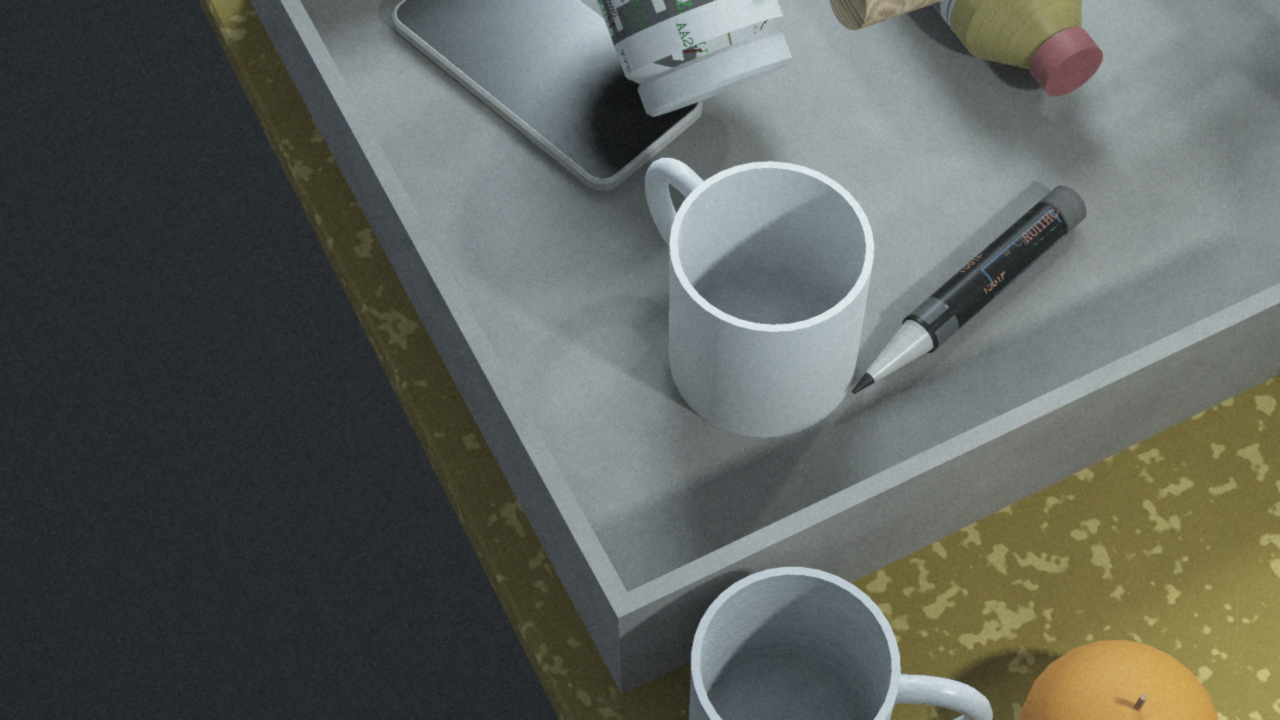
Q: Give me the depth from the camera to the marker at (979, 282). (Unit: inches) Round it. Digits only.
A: 33
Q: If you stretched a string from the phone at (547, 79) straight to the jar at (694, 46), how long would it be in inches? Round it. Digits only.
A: 4
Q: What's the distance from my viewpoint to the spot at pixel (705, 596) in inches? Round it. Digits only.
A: 29
